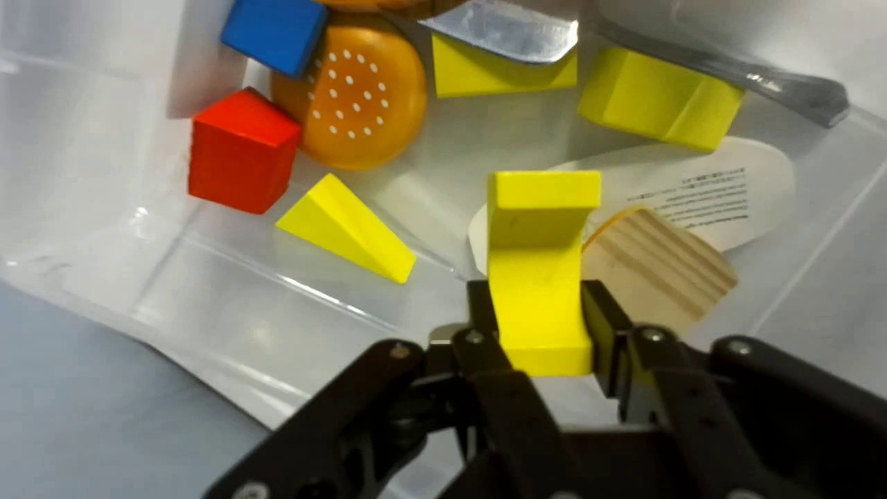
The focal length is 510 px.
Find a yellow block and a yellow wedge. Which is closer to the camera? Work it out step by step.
Yellow block: at (538, 271), depth ~ 16.9 cm
Yellow wedge: at (346, 229), depth ~ 23.6 cm
Depths: 16.9 < 23.6
Closer: yellow block
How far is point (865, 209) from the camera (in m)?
0.232
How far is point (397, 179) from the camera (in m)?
0.261
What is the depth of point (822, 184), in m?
0.230
